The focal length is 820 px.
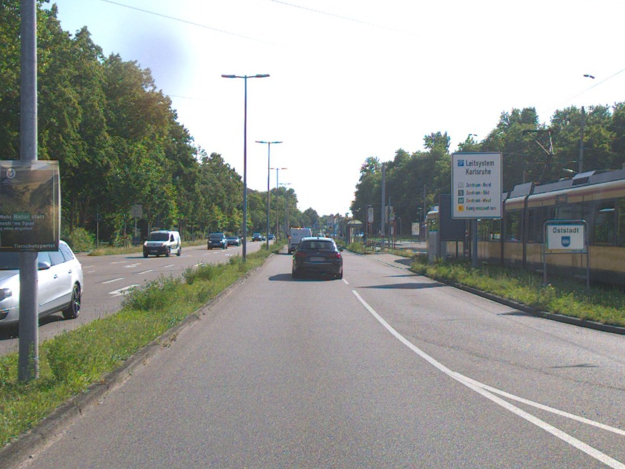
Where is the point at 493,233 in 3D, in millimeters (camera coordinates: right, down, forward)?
(8664, -53, 39078)

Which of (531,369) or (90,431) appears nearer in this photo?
(90,431)

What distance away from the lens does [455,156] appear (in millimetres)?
31165

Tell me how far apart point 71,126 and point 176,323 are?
4368cm

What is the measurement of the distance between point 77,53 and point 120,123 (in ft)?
61.9

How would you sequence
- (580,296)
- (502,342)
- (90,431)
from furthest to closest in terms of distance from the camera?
1. (580,296)
2. (502,342)
3. (90,431)

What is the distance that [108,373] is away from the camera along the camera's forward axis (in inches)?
333

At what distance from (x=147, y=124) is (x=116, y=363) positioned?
63.4 metres

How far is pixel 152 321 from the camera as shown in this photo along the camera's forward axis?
13.0 m

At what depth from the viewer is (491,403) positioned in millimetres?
7572

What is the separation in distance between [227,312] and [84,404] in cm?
947

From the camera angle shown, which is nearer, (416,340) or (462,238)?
(416,340)

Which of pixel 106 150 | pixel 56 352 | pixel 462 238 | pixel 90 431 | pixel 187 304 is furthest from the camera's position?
pixel 106 150

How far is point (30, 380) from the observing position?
7.59m

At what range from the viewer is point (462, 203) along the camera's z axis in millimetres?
31163

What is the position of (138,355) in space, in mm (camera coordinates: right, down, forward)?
(-2076, 1372, 9702)

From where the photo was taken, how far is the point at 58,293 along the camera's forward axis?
558 inches

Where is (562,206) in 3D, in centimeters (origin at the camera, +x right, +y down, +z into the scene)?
(952, -100, 3109)

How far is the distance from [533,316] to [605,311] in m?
1.48

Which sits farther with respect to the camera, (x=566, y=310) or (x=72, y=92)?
(x=72, y=92)

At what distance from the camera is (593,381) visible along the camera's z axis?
879 cm

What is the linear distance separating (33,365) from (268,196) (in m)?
59.8

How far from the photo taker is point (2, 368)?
27.1 ft
